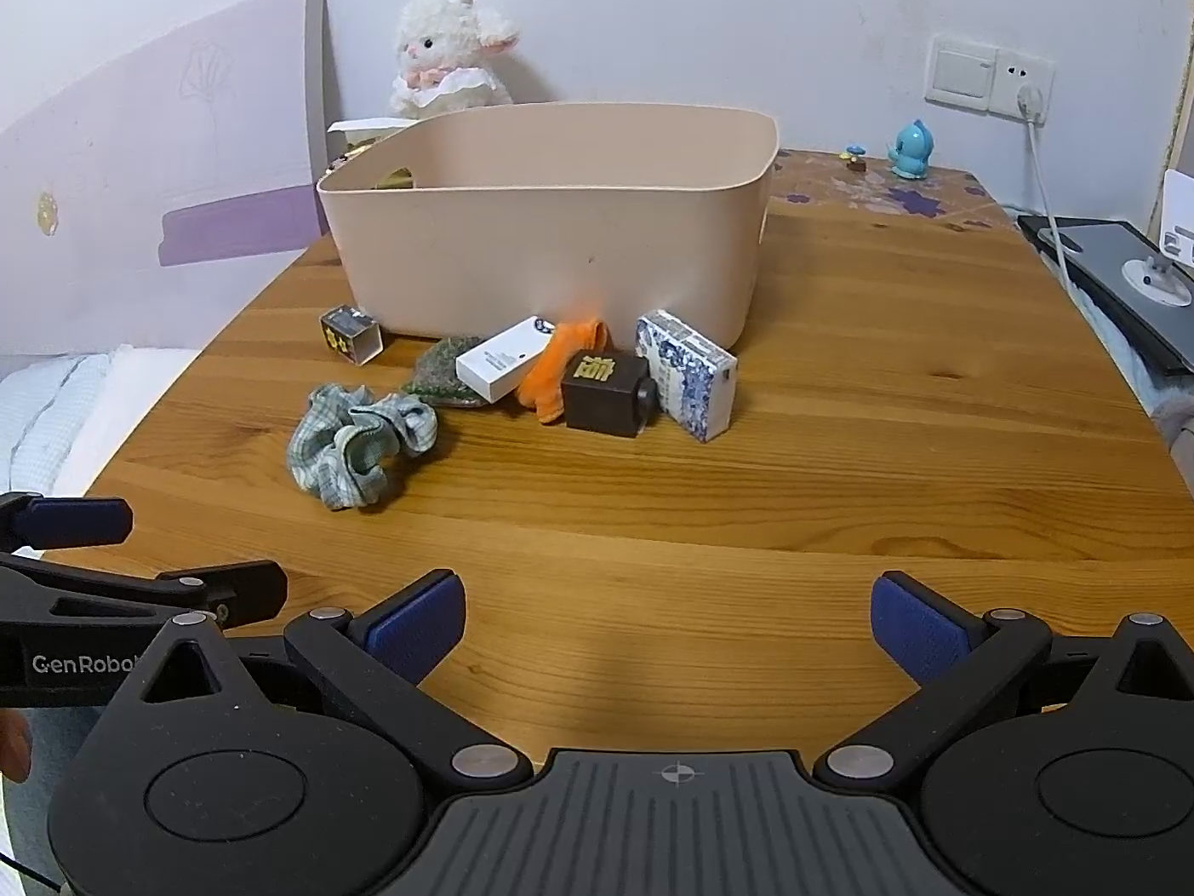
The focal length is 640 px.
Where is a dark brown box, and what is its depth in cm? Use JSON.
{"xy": [609, 393], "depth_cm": 31.7}
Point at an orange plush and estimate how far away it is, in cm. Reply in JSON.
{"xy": [558, 367], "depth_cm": 33.1}
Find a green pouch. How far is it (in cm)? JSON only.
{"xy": [443, 367], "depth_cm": 33.5}
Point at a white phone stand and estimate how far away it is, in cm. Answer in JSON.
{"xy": [1174, 240], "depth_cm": 49.4}
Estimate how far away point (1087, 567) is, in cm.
26.2
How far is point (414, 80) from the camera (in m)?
0.59
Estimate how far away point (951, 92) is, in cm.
64.2
